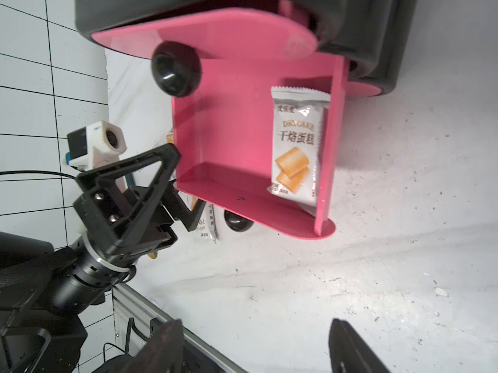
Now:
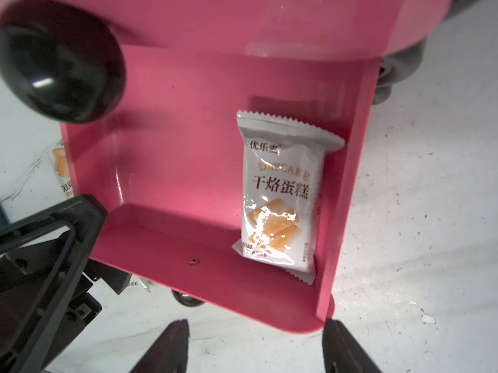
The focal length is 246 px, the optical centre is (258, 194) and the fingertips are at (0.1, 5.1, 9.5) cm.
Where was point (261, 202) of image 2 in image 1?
[284, 151]
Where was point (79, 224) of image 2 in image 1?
[166, 159]
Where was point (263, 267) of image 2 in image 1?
[285, 204]
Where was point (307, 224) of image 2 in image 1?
[314, 165]
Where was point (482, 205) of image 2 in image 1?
[496, 185]
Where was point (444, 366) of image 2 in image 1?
[456, 341]
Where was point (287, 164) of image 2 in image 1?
[301, 120]
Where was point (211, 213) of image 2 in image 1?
[255, 166]
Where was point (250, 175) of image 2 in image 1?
[277, 131]
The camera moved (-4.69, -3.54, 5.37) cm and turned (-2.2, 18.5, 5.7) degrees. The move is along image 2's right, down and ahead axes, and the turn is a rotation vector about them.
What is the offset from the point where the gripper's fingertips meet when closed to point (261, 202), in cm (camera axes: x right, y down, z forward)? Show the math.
Same point in image 1: (284, 151)
Lens distortion: small
With the camera's turn undone = (284, 151) rotated by (2.2, -18.5, -5.7) degrees = (199, 142)
Shift in x = 199 − 261 = -62 px
Pixels from centre = 199 − 258 = -59 px
Depth = (focal length × move right − pixels from centre × move ahead) / shift = (246 × (-4.69) − (-59) × 5.37) / (-62) = (-1153.74 − (-316.83)) / (-62) = -836.91 / (-62) = 13.5 cm
Right of the camera = (x − centre x) × depth / focal length = (261 − 258) × 13.5 / 246 = 0.2 cm
Down from the camera = (y − centre y) × depth / focal length = (202 − 194) × 13.5 / 246 = 0.4 cm
Offset = (right, down, depth) − fingertips = (0.2, 0.4, 13.5) − (0.1, 5.1, 9.5) = (0.1, -4.7, 4.0) cm
If I closed now, would that point be between the fingertips? no
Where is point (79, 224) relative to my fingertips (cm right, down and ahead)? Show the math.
Same point in image 1: (166, 159)
Lens distortion: small, but non-square pixels can throw off triangulation
Estimated depth ≈ 11.5 cm
Right of the camera = (x − centre x) × depth / focal length = (79 − 258) × 11.5 / 246 = -8.4 cm
Down from the camera = (y − centre y) × depth / focal length = (224 − 194) × 11.5 / 246 = 1.4 cm
Offset = (right, down, depth) − fingertips = (-8.4, 1.4, 11.5) − (0.1, 5.1, 9.5) = (-8.5, -3.7, 2.0) cm
If I closed now, would that point be between the fingertips? no
